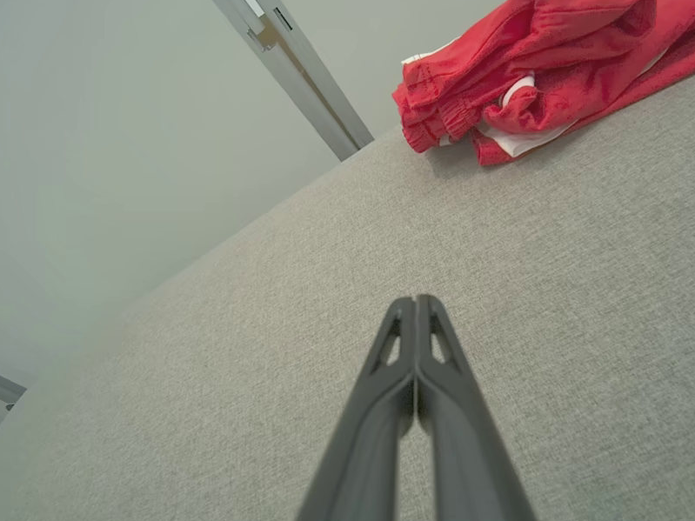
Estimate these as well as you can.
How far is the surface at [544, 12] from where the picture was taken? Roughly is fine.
The surface at [544, 12] sits about 9 inches away.
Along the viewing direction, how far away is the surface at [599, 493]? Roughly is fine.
That's 6 inches.
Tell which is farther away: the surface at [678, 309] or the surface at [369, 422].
It's the surface at [678, 309].
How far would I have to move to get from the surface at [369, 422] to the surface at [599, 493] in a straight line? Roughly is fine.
About 5 inches apart.
